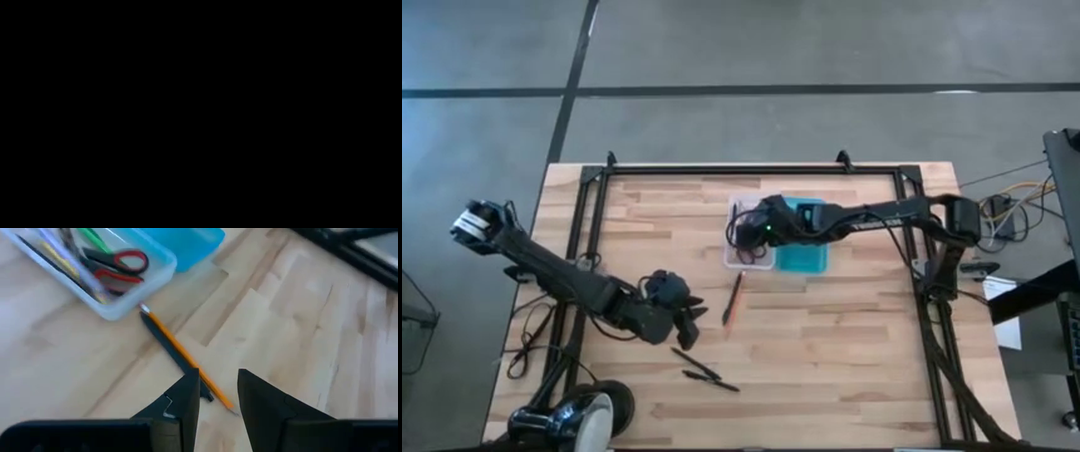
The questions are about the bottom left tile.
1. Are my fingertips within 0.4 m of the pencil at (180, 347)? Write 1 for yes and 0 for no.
1
